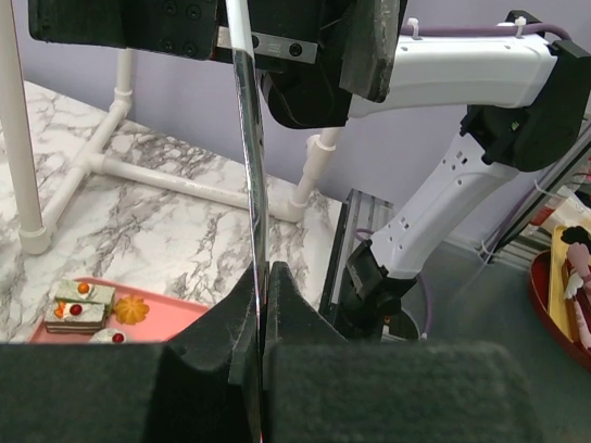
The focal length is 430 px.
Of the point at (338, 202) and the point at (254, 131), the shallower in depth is the point at (254, 131).
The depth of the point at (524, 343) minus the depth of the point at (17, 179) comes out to 25.3 centimetres.
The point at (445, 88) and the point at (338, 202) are 51.1 centimetres apart.
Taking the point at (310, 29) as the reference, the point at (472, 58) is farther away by 14.8 centimetres.
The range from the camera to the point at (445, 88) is 35.5 centimetres.
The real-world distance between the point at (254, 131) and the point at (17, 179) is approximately 48.2 centimetres.
